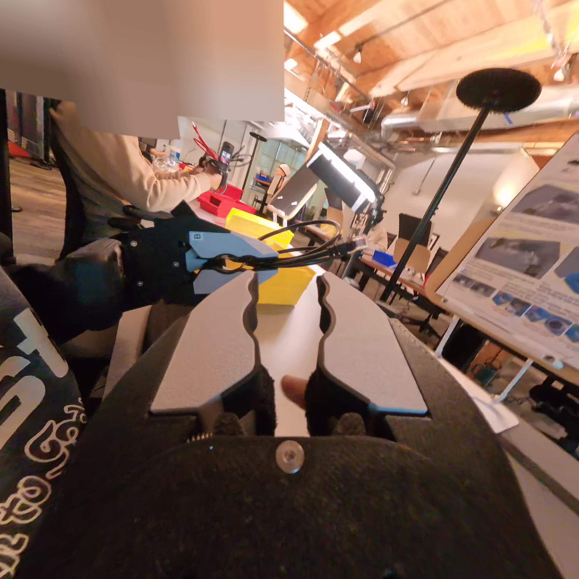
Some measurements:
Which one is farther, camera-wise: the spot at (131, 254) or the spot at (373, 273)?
the spot at (373, 273)

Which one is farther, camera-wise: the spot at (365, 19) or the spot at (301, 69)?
the spot at (301, 69)

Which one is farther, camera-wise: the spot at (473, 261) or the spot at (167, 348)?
the spot at (473, 261)

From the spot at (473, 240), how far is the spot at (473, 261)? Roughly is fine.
6 centimetres

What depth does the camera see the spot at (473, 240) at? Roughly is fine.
57 centimetres

